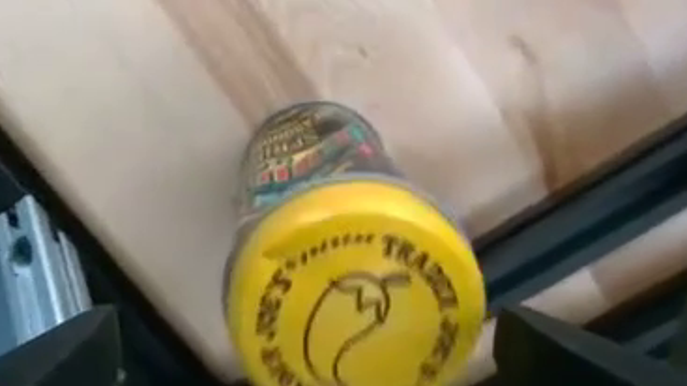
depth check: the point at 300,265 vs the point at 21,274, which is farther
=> The point at 21,274
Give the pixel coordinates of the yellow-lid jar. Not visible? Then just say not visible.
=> 356,313
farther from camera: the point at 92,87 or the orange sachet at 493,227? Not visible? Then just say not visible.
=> not visible
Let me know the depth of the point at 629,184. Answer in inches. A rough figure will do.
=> 8 in
